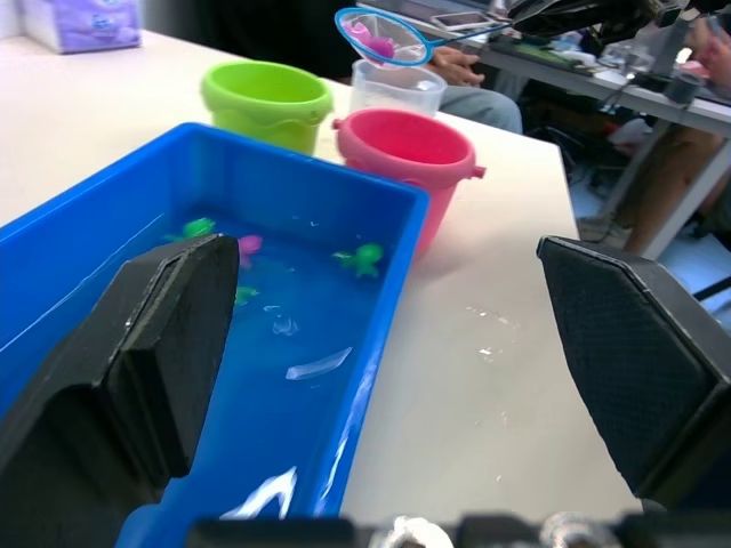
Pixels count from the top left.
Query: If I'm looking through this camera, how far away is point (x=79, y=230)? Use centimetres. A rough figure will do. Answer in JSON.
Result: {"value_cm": 24}
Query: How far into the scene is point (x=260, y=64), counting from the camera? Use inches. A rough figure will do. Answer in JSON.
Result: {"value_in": 16}
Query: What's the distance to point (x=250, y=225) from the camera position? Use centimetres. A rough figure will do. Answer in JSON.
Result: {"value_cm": 34}
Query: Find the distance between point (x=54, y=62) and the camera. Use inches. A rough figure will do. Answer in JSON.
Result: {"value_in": 22}
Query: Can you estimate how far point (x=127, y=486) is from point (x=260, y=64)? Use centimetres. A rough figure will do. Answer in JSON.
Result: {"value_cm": 42}
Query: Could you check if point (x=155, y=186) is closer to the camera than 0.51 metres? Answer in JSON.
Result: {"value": true}
